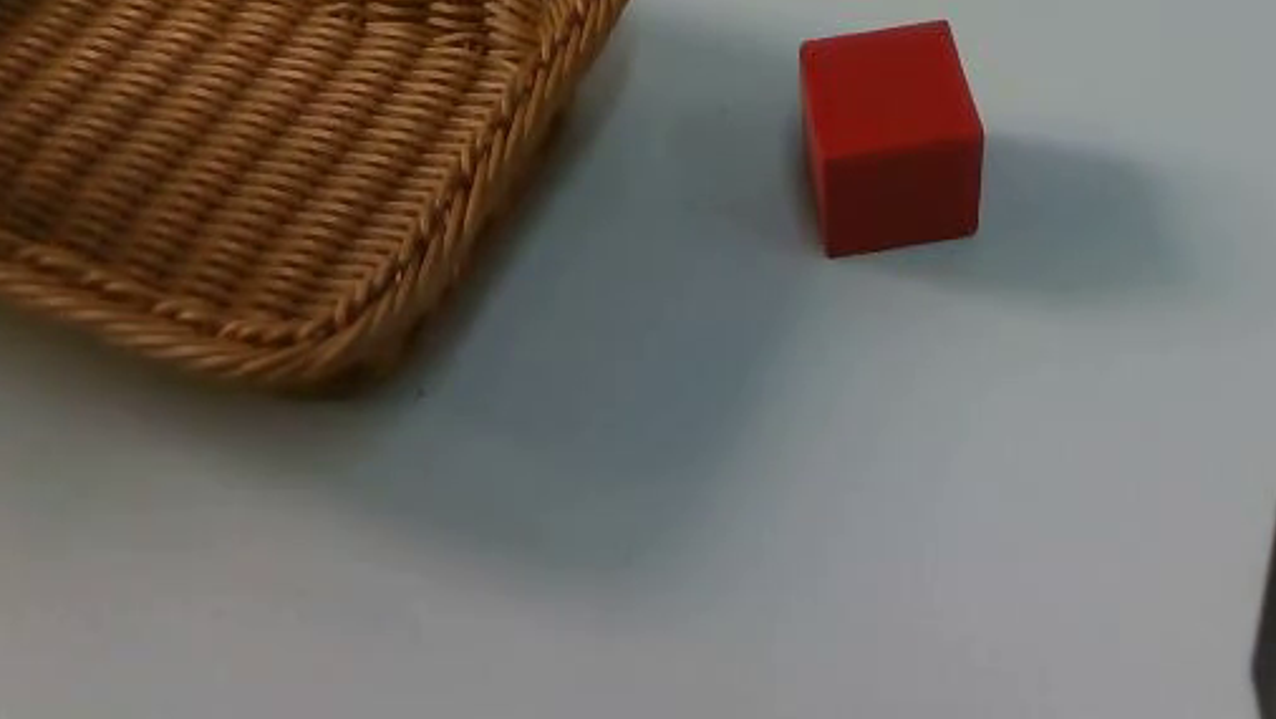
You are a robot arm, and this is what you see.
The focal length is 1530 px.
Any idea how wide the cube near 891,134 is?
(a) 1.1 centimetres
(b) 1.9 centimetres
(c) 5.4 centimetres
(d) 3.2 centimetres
c
